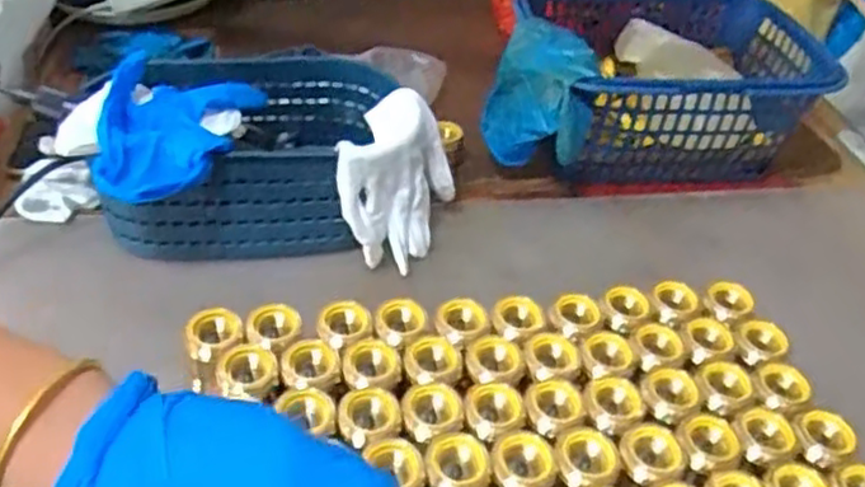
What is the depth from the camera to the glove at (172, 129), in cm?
52.9
